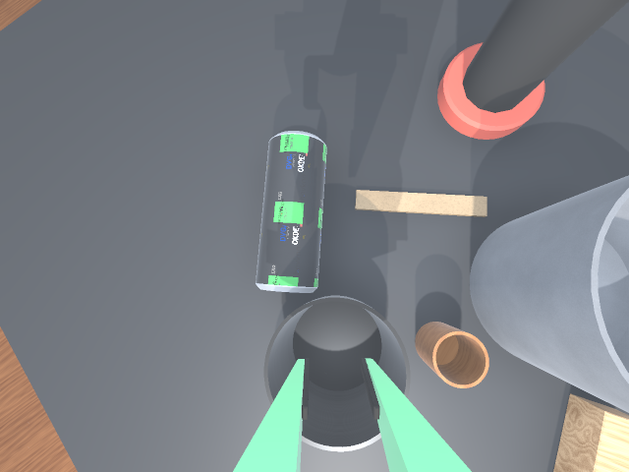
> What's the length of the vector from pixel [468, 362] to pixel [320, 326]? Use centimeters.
12.3 cm.
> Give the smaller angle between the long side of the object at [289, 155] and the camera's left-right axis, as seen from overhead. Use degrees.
86 deg.
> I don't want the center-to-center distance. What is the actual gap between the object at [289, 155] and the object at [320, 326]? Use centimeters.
0.6 cm.
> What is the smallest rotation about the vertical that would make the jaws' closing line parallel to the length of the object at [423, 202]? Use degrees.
5 deg.
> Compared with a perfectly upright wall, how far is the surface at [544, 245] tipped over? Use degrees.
1 deg.
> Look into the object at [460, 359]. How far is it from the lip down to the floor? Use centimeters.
4.8 cm.
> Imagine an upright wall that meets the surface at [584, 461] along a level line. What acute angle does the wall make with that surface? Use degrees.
0 deg.
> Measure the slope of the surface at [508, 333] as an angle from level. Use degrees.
88 deg.
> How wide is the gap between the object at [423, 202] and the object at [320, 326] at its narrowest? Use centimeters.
8.3 cm.
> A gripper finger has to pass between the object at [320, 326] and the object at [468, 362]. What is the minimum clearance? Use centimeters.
2.4 cm.
